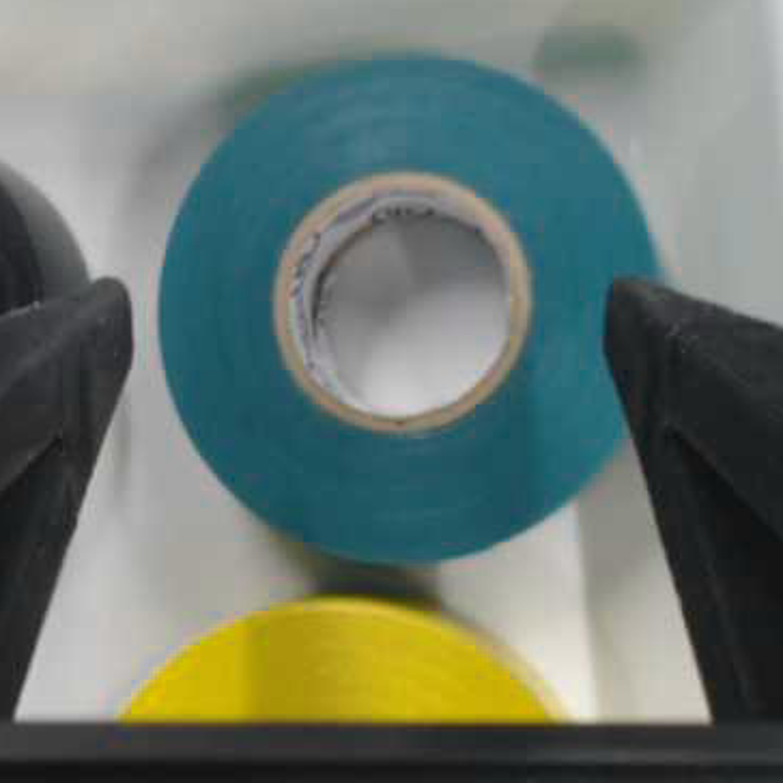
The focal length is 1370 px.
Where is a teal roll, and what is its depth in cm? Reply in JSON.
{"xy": [435, 487], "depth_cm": 18.3}
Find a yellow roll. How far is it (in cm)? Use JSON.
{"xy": [330, 659], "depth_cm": 18.0}
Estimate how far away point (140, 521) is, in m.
0.212
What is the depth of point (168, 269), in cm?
19.6
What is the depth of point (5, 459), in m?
0.124
